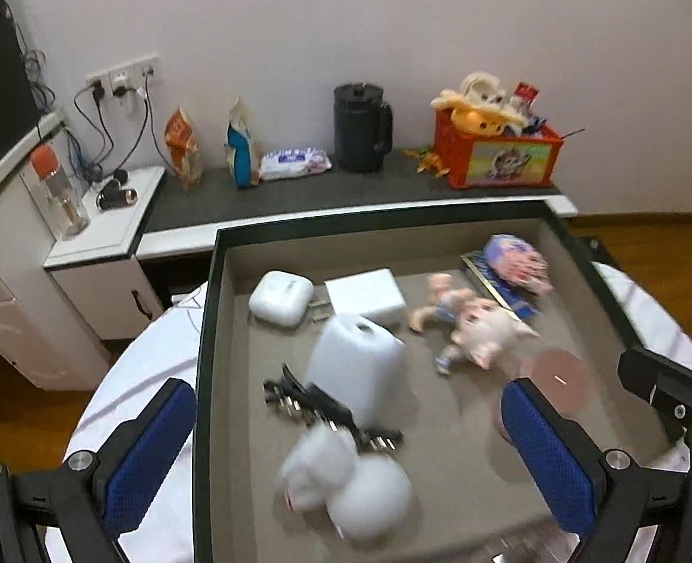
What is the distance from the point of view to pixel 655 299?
1139 millimetres

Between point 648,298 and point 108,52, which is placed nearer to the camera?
point 648,298

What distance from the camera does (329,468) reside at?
0.511 ft

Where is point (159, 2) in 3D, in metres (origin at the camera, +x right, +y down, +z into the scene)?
(-0.478, -0.710, 0.654)

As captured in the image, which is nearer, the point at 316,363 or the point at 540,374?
the point at 540,374

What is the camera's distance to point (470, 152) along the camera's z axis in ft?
2.800

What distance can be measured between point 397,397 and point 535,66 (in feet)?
3.743

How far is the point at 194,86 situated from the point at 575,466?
107.9 cm

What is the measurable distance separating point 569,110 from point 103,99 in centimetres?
148.9

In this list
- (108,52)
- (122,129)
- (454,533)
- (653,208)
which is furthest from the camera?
(653,208)

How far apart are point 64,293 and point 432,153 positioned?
1.154 m

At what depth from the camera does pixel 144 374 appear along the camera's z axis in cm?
24.4

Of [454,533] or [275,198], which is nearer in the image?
[454,533]

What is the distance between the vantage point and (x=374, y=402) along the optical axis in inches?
7.97

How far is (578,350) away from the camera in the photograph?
0.245 metres

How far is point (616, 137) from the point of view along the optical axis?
1093 millimetres

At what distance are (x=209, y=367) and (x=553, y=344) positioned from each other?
24.5 centimetres

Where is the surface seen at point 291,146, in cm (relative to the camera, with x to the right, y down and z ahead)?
(-16.0, -39.8, 103.3)

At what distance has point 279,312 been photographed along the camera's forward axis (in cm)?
26.0

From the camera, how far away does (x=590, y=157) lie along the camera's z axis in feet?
3.814

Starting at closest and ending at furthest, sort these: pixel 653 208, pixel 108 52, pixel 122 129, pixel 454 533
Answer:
pixel 454 533, pixel 108 52, pixel 122 129, pixel 653 208

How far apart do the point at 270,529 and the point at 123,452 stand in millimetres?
146

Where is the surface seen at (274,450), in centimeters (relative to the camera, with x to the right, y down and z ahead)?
(-4.4, 10.4, 20.8)
